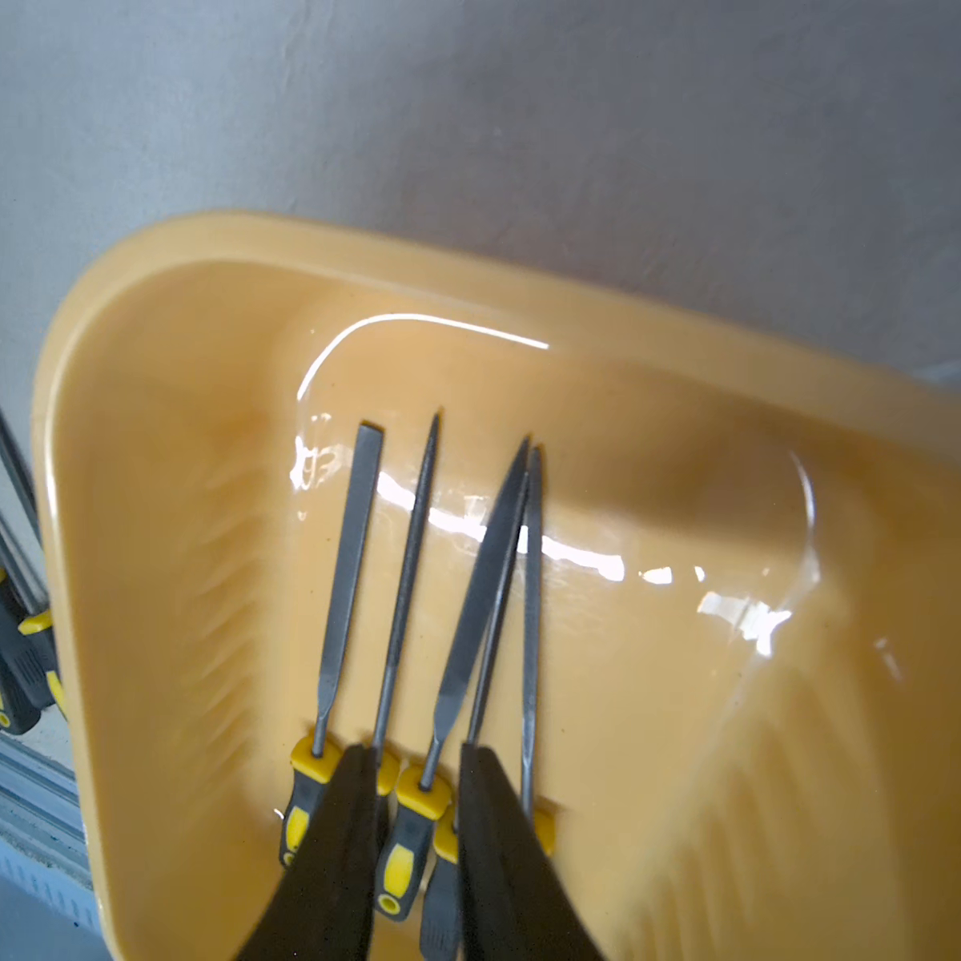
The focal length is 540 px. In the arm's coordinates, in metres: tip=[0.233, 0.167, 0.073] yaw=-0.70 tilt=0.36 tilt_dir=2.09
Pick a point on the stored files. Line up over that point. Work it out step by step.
Stored files: pixel (347, 583)
Where the gripper would land: (493, 602)
Offset right in the image ≈ -0.044 m
Offset up in the image ≈ -0.003 m
Image right, in the arm's axes = (cos(yaw), sin(yaw)) = (cos(-0.70), sin(-0.70)) = (0.765, -0.644)
Image up, in the arm's axes = (-sin(yaw), cos(yaw)) = (0.644, 0.765)
Move = offset right * image right + offset up * image up = -0.044 * (0.765, -0.644) + (-0.003) * (0.644, 0.765) = (-0.036, 0.026) m
Target = tip + move = (0.233, 0.167) + (-0.036, 0.026) = (0.197, 0.193) m
Distance to move = sqrt((-0.036)^2 + 0.026^2) = 0.044 m
Lined up already (within 0.02 m)? 0.044 >= 0.02, so no
